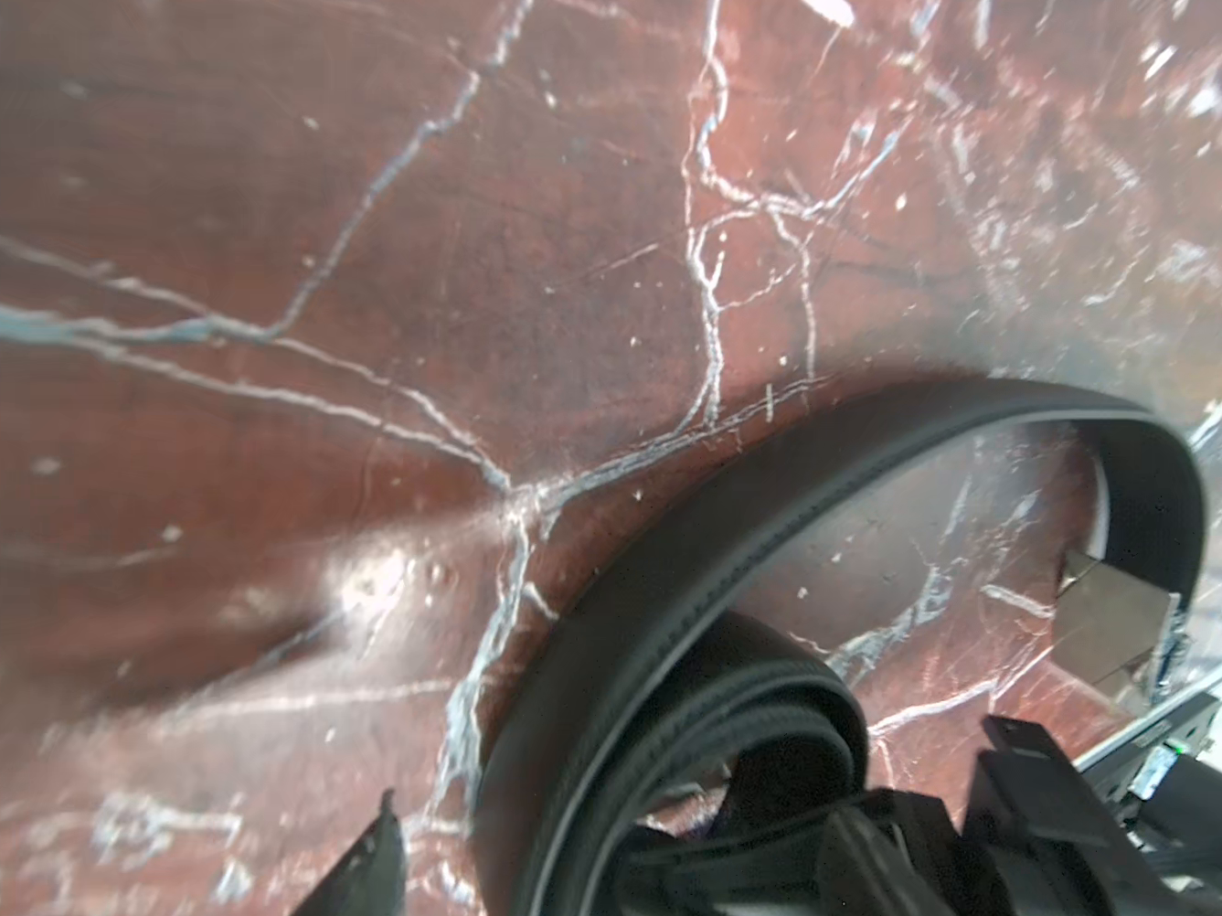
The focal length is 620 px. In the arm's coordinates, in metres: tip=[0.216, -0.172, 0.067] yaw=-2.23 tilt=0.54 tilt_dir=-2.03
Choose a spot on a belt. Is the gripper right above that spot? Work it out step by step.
Belt: at (611, 733)
Spot straight below the gripper: (493, 651)
Gap right in the picture ≈ 0.014 m
Gap up in the picture ≈ -0.007 m
Picture right, in the arm's axes = (cos(yaw), sin(yaw)) = (cos(-2.23), sin(-2.23)) = (-0.612, -0.790)
Picture up, in the arm's axes = (-sin(yaw), cos(yaw)) = (0.790, -0.612)
Move = gap right · picture right + gap up · picture up = 0.014 · (-0.612, -0.790) + (-0.007) · (0.790, -0.612) = (-0.014, -0.007) m
New position = tip + move = (0.216, -0.172) + (-0.014, -0.007) = (0.202, -0.179) m
Distance to move = √((-0.014)² + (-0.007)²) = 0.016 m
Lined up (within 0.02 m)? 0.016 < 0.02, so yes
